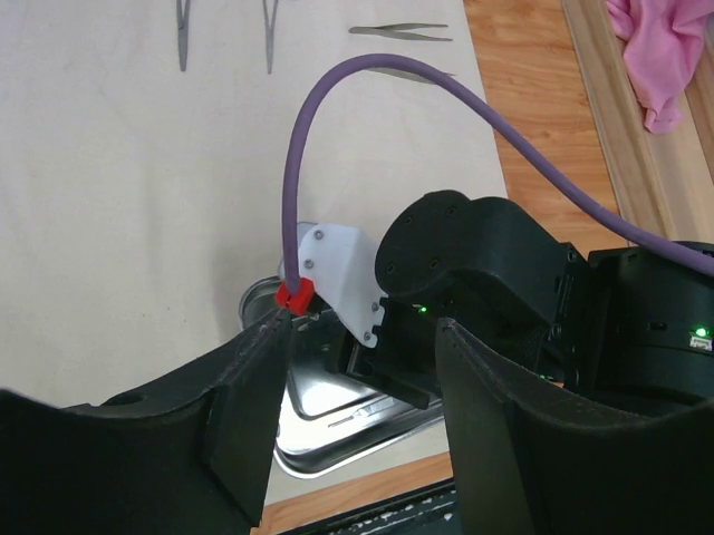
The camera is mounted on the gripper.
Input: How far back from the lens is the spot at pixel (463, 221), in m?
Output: 0.181 m
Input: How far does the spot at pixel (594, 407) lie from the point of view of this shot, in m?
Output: 0.076 m
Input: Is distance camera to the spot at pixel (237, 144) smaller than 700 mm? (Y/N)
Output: Y
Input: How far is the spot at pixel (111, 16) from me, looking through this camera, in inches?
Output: 15.4 in
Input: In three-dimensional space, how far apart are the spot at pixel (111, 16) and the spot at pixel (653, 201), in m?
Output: 0.636 m
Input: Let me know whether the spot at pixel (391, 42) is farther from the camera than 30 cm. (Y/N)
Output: Y
